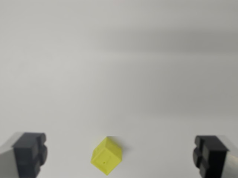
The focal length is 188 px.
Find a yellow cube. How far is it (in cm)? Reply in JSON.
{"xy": [107, 155], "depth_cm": 45.1}
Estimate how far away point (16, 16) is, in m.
0.426
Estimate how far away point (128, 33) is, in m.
0.439
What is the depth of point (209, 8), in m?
0.430
